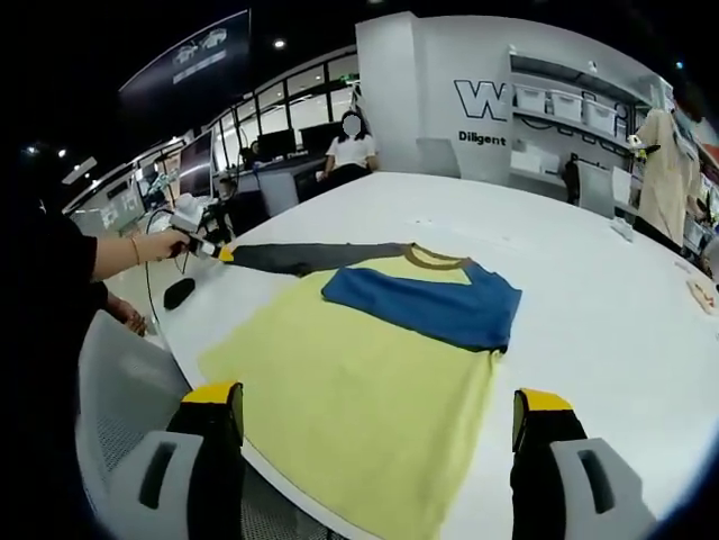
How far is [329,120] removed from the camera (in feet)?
10.37

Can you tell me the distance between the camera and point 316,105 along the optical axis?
122.77 inches

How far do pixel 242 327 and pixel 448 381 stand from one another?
308mm

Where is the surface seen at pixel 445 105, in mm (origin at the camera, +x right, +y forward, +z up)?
(790, 1965, 1925)

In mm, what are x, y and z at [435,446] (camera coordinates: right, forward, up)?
(59, 181, -155)

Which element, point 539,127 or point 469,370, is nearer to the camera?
point 469,370

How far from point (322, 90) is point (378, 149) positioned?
201.7 cm

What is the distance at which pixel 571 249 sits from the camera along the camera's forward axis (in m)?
0.44

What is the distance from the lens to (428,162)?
1.76 m

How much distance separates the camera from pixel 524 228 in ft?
1.76

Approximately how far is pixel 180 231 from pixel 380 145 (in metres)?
2.44

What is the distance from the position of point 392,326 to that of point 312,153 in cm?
290.1

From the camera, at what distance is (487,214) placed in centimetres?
61.8

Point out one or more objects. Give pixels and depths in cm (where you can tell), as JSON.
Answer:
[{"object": "blue sleeve", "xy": [427, 302], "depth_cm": 34.1}, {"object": "white table", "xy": [584, 259]}, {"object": "brown collar", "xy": [434, 258], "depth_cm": 43.6}, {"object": "grey mesh chair", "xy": [111, 388]}]

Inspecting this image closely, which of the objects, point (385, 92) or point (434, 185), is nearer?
point (434, 185)

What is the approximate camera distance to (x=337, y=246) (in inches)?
20.05

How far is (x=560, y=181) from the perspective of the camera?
53.82 inches

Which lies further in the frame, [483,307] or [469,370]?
[483,307]
